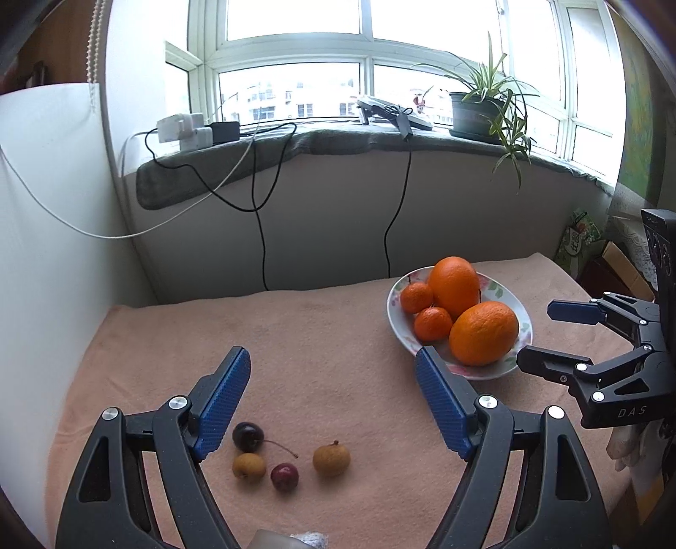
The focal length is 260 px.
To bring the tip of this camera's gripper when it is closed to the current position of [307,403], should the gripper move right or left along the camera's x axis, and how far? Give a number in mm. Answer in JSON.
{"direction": "left", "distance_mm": 23}

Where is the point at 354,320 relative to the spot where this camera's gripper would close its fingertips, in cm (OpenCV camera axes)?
(2.6, 1.4, 17.6)

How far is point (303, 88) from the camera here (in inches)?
37.06

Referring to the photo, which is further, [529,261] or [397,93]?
[397,93]

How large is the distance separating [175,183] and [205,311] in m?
0.231

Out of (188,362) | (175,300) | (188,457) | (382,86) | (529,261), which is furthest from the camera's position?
(382,86)

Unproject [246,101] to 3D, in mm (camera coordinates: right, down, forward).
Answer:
(-392, -809, 927)

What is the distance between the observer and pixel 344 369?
25.1 centimetres

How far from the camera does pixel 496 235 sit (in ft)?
1.807

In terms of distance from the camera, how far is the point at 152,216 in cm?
38.6

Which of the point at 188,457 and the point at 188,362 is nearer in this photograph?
the point at 188,457

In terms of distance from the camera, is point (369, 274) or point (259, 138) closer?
point (259, 138)

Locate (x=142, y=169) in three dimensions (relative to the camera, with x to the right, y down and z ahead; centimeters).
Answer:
(-33.5, -19.5, 33.3)

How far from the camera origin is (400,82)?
0.948 metres

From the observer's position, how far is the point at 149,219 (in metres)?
0.388

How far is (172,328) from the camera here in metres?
0.294

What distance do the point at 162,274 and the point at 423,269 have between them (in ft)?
1.605

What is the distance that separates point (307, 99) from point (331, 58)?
232 mm

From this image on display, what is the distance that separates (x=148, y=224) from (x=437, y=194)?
0.563m

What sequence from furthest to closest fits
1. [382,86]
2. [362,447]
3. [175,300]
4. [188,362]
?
[382,86], [175,300], [188,362], [362,447]

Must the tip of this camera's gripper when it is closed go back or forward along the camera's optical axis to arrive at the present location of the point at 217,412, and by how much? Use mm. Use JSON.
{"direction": "back", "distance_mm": 57}

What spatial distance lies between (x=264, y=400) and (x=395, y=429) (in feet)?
0.405

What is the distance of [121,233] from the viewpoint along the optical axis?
366mm

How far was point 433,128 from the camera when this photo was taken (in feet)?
2.343

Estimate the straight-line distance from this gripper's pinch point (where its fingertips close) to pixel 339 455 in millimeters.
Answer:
101

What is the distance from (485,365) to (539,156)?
615 mm

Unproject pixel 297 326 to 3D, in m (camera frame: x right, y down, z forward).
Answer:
(-0.042, 0.055, 0.301)
